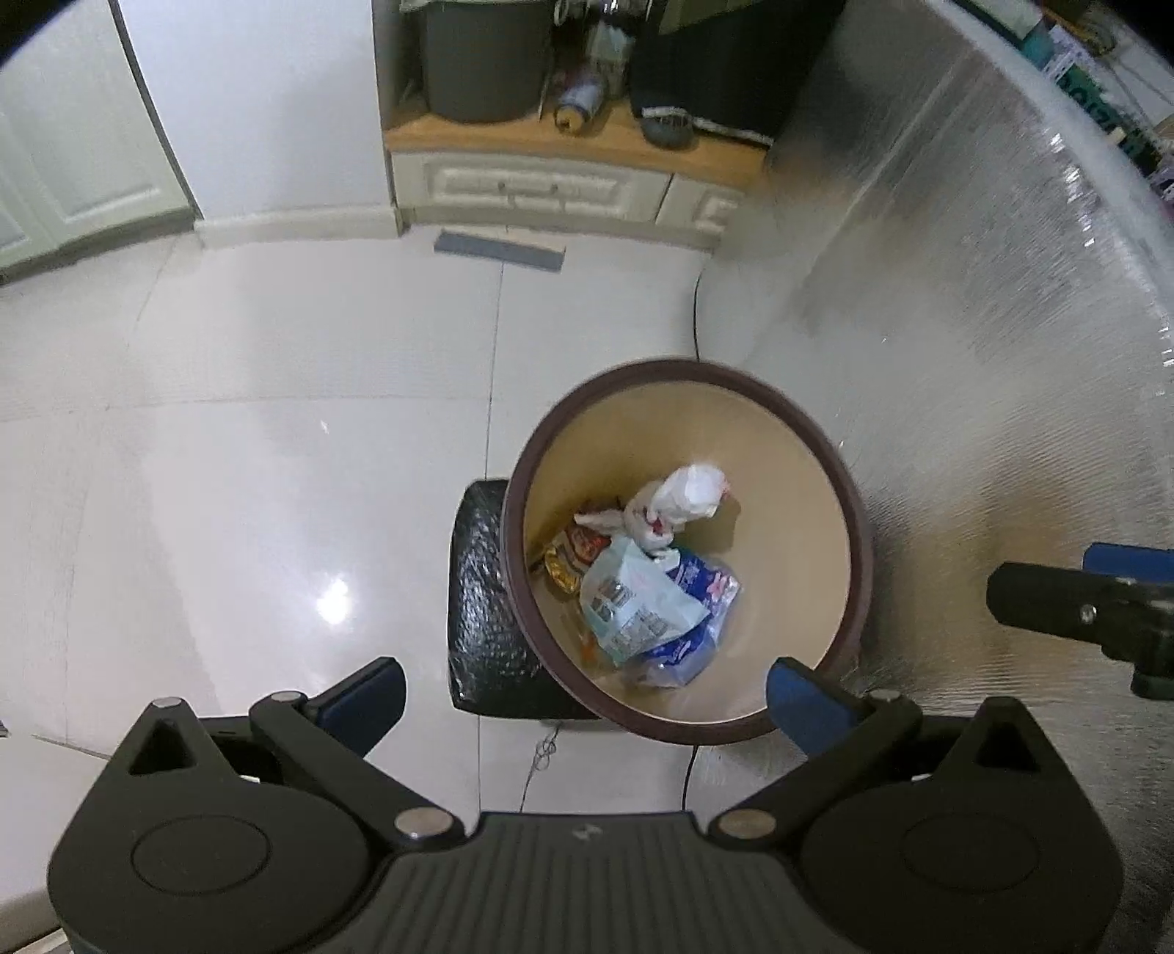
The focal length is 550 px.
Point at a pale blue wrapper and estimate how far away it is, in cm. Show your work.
Pixel: (639, 602)
Edge pixels: (588, 569), (666, 642)
Apparent size = √((666 − 588)² + (642 − 569)²) = 107 px
True size ≈ 9.5 cm
Depth = focal length × true size / apparent size = 550 × 9.5 / 107 = 48.8 cm
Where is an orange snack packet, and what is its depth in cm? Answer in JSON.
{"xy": [569, 562], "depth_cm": 50.6}
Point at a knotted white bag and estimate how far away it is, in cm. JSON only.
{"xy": [690, 496], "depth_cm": 44.3}
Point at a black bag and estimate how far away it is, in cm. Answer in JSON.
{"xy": [485, 610], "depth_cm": 56.8}
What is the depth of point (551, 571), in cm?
50.5
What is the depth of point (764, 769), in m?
0.598
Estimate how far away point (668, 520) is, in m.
0.492
